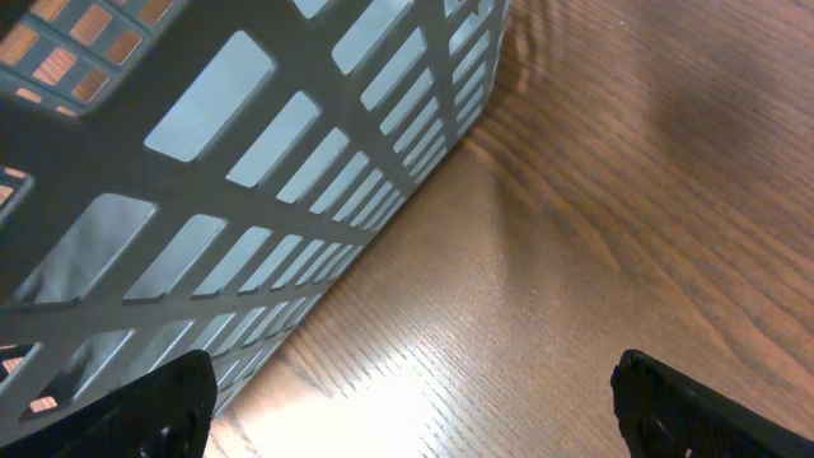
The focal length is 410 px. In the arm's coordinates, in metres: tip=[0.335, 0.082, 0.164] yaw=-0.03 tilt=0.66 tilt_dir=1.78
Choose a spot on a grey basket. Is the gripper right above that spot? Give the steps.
Grey basket: pixel (216, 169)
Spot straight below the gripper: (456, 332)
Offset right in the image ≈ -0.035 m
Offset up in the image ≈ 0.043 m
Image right, in the arm's axes = (cos(yaw), sin(yaw)) = (cos(-0.03), sin(-0.03)) = (1.000, -0.030)
Image up, in the arm's axes = (-sin(yaw), cos(yaw)) = (0.030, 1.000)
Move = offset right × image right + offset up × image up = -0.035 × (1.000, -0.030) + 0.043 × (0.030, 1.000) = (-0.034, 0.044) m
Target = tip + move = (0.335, 0.082) + (-0.034, 0.044) = (0.301, 0.126) m
Distance to move = √((-0.034)² + 0.044²) = 0.056 m
Lined up (within 0.02 m)? 0.056 ≥ 0.02, so no
